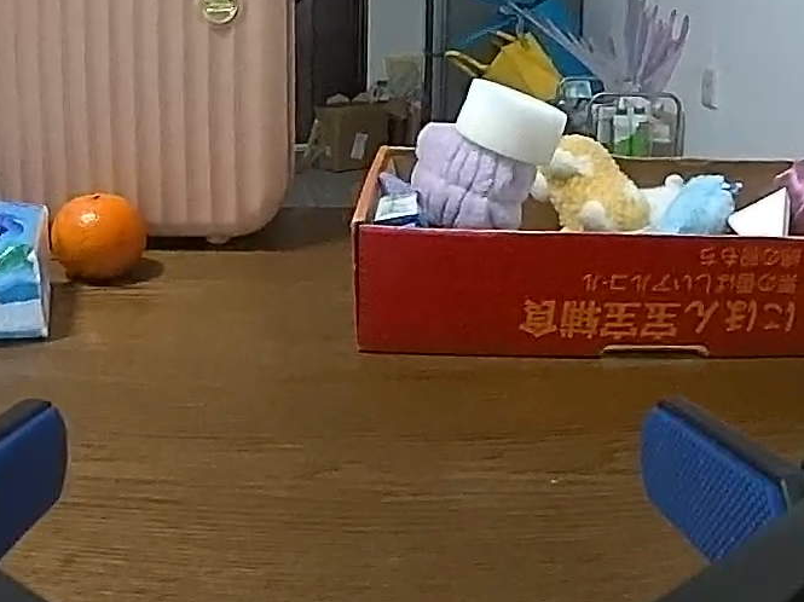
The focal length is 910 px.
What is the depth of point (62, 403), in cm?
40.7
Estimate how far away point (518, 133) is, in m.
0.496
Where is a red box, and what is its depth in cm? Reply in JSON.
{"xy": [532, 290], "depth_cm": 45.7}
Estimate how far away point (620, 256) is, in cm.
44.8
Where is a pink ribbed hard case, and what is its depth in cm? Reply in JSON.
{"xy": [62, 61], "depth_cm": 61.4}
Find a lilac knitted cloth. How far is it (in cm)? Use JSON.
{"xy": [466, 186], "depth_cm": 50.3}
